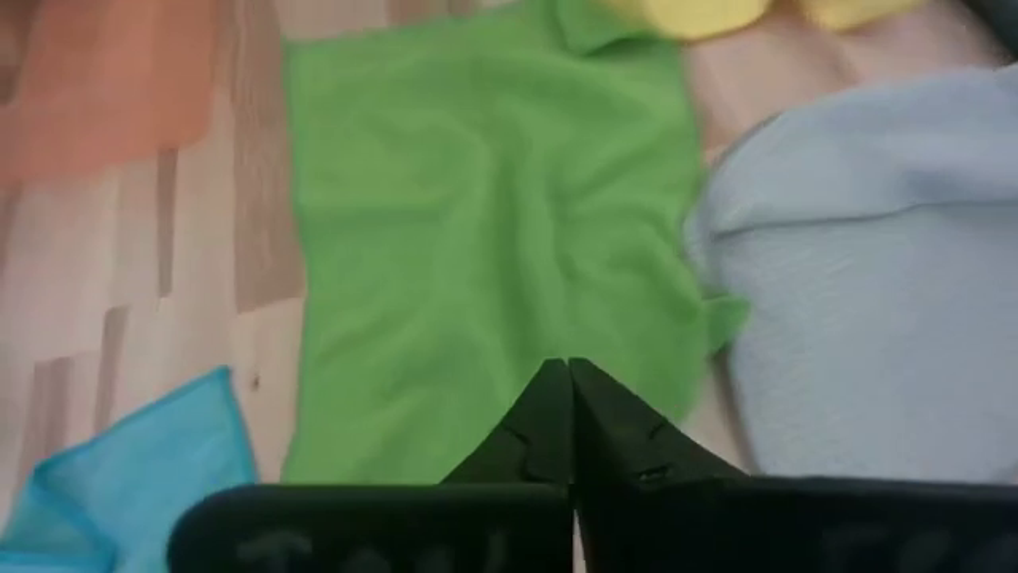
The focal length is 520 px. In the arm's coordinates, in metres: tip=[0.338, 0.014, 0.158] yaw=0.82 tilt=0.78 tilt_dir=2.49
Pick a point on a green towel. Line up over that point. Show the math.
Green towel: pixel (497, 145)
Where the gripper would land: (562, 460)
Gap right in the image ≈ -0.037 m
Gap up in the image ≈ 0.207 m
Image right, in the arm's axes = (cos(yaw), sin(yaw)) = (cos(0.82), sin(0.82)) = (0.682, 0.731)
Image up, in the arm's axes = (-sin(yaw), cos(yaw)) = (-0.731, 0.682)
Move = gap right · image right + gap up · image up = -0.037 · (0.682, 0.731) + 0.207 · (-0.731, 0.682) = (-0.177, 0.114) m
New position = tip + move = (0.338, 0.014) + (-0.177, 0.114) = (0.161, 0.128) m
Length of the move = √((-0.177)² + 0.114²) = 0.211 m
Lined up already (within 0.02 m)? 0.211 ≥ 0.02, so no
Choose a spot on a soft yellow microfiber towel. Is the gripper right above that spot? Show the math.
Soft yellow microfiber towel: pixel (684, 26)
Where the gripper would land: (562, 460)
Gap right in the image ≈ 0.102 m
Gap up in the image ≈ 0.306 m
Image right, in the arm's axes = (cos(yaw), sin(yaw)) = (cos(0.82), sin(0.82)) = (0.682, 0.731)
Image up, in the arm's axes = (-sin(yaw), cos(yaw)) = (-0.731, 0.682)
Move = gap right · image right + gap up · image up = 0.102 · (0.682, 0.731) + 0.306 · (-0.731, 0.682) = (-0.154, 0.283) m
New position = tip + move = (0.338, 0.014) + (-0.154, 0.283) = (0.184, 0.297) m
Length of the move = √((-0.154)² + 0.283²) = 0.322 m
Lined up (within 0.02 m)? 0.322 ≥ 0.02, so no
